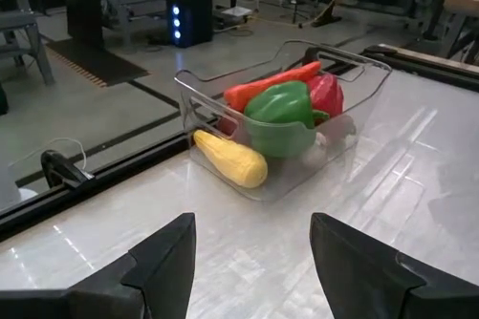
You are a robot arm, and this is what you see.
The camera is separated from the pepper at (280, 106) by 324 millimetres.
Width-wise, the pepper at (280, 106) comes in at 74 millimetres.
